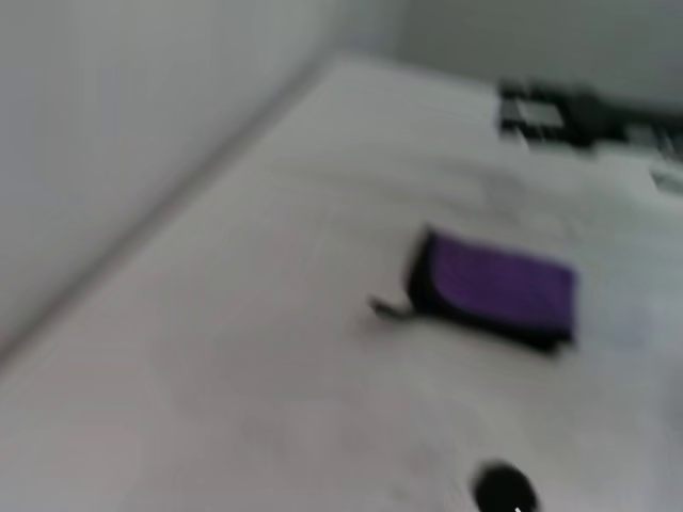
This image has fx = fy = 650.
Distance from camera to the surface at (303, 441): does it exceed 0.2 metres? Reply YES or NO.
YES
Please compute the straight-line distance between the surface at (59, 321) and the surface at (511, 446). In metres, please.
Close to 0.32 metres.
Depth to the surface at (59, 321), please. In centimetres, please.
47 centimetres from the camera.
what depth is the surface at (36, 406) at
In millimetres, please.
410 millimetres or so.
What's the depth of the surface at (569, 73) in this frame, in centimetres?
About 110 centimetres.
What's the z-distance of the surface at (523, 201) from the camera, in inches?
Its depth is about 26 inches.
